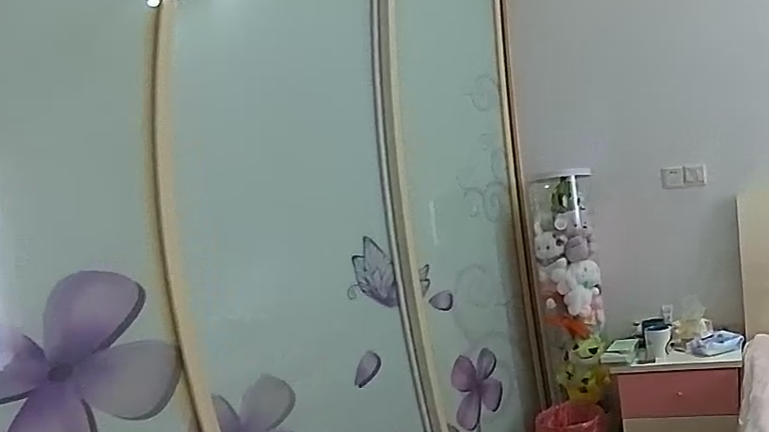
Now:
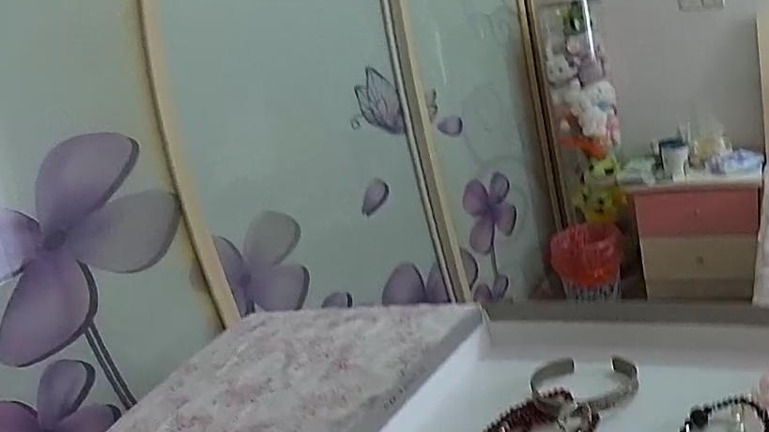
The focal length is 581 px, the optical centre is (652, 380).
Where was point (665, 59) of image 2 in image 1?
[648, 238]
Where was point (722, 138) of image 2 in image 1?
[703, 319]
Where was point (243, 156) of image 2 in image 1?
[244, 316]
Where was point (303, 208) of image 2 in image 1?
[298, 373]
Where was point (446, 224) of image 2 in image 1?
[435, 400]
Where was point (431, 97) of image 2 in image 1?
[424, 270]
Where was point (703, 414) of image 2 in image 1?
out of view
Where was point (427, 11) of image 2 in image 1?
[424, 182]
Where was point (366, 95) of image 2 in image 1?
[363, 265]
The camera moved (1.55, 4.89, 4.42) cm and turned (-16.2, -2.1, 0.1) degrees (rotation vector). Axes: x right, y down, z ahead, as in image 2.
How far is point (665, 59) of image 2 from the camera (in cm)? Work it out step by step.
In image 1: (648, 238)
Lens distortion: too large to triangulate
Depth by eye ≈ 199.5 cm
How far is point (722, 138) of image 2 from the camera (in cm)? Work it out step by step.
In image 1: (703, 319)
Lens distortion: too large to triangulate
Depth by eye ≈ 206.4 cm
